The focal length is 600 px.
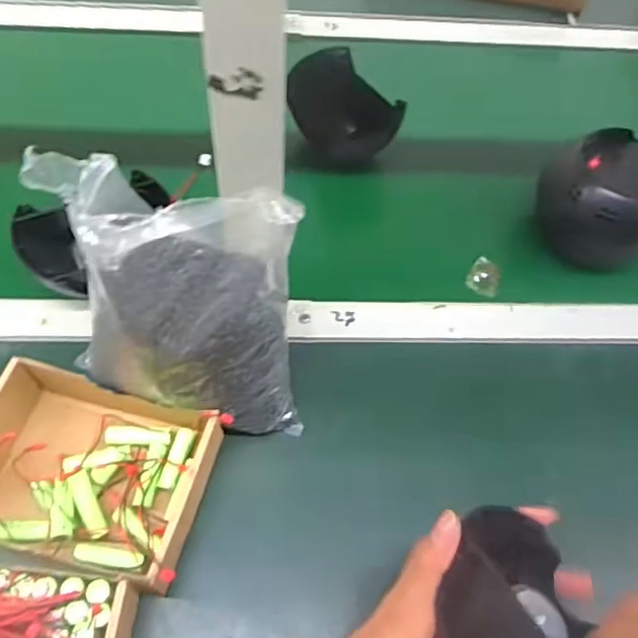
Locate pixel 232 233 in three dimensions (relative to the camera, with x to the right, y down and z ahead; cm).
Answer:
(-5.1, -5.0, 35.9)

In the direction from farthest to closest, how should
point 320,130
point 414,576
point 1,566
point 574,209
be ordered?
point 320,130, point 574,209, point 1,566, point 414,576

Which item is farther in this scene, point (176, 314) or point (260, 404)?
point (260, 404)

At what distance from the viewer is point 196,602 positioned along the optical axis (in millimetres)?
412

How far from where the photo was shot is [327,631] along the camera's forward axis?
1.335 feet

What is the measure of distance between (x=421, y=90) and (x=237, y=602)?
0.641 meters

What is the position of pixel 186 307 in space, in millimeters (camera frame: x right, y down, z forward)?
(-86, -7, 390)

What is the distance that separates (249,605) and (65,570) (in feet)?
0.427

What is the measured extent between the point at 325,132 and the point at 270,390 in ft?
1.115

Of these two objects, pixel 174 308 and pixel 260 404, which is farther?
pixel 260 404

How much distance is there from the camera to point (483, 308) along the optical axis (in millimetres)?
569

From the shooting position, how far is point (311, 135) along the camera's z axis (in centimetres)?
67.4

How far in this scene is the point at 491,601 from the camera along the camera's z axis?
315mm

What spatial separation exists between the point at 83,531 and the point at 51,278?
0.676 feet

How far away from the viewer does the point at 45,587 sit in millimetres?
364

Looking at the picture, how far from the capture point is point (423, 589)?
0.318 metres

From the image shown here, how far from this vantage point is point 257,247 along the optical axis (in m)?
0.361

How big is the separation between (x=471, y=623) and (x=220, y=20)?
13.26 inches

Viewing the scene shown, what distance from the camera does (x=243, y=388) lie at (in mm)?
430

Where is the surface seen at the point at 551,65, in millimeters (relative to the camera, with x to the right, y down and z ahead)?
(337, -365, 908)

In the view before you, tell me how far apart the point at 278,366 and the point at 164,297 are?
0.351 feet

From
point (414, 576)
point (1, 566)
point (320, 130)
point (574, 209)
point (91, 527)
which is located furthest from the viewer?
point (320, 130)

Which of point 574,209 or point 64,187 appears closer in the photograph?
point 64,187
